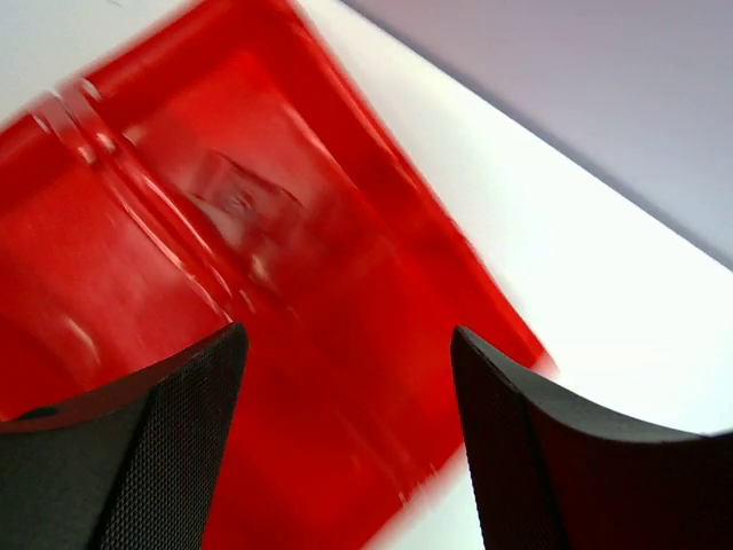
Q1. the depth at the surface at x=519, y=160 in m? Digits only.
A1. 0.368

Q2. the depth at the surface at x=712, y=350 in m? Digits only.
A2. 0.453

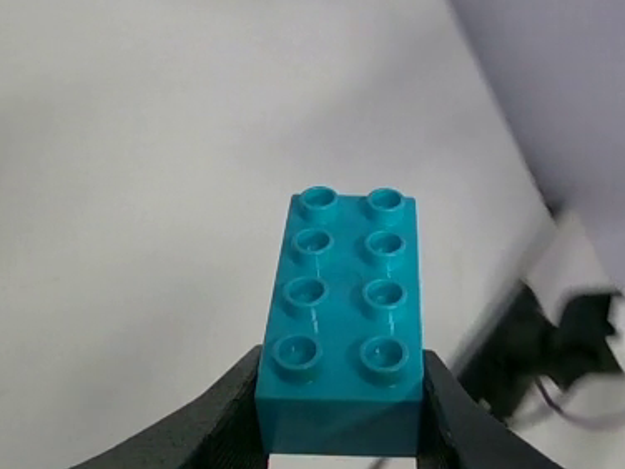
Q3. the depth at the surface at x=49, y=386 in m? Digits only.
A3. 0.412

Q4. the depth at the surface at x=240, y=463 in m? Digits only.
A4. 0.103

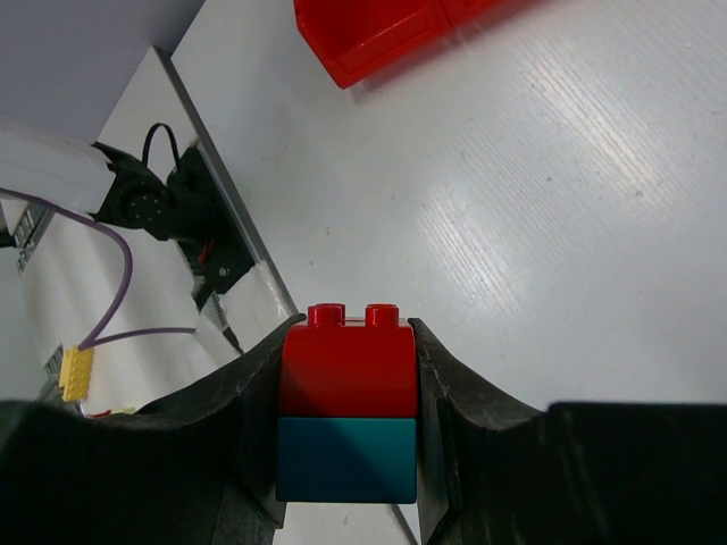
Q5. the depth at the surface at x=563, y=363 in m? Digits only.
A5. 0.340

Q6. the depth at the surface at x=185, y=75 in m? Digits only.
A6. 0.619

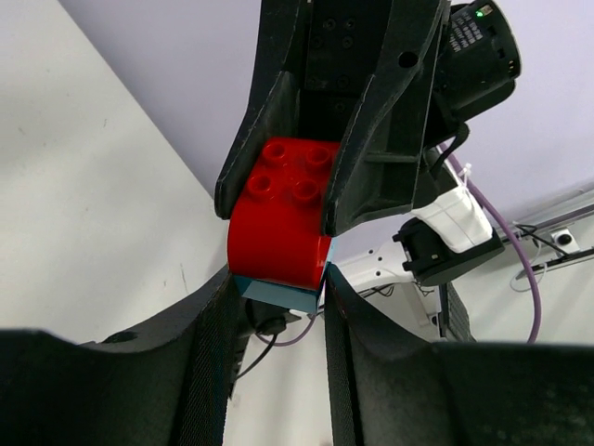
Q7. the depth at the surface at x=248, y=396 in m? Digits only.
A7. 0.633

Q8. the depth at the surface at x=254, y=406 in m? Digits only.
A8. 0.637

